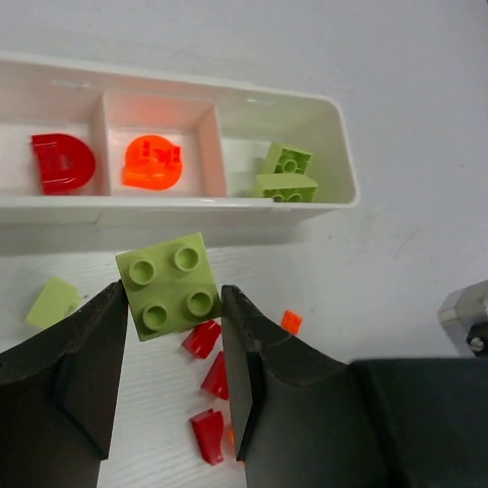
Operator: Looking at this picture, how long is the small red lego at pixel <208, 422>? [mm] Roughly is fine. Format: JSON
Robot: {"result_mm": 36}
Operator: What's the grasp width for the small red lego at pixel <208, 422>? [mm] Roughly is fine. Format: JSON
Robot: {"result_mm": 18}
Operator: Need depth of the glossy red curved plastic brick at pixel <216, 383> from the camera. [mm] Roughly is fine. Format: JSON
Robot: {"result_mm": 289}
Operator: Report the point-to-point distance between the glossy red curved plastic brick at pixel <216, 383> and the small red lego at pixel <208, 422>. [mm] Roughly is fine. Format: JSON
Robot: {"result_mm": 27}
